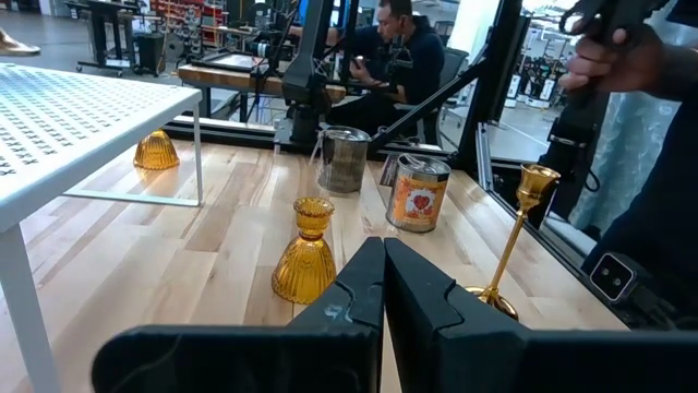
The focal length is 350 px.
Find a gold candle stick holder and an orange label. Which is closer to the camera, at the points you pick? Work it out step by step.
Gold candle stick holder: pixel (539, 176), depth ≈ 30.1 cm
Orange label: pixel (418, 194), depth ≈ 48.8 cm
Depths: 30.1 < 48.8
Closer: gold candle stick holder
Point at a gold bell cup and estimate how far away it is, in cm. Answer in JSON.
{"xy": [156, 157], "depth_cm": 57.8}
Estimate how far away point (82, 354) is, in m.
0.263
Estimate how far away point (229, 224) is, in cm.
45.8
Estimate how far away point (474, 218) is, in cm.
58.6
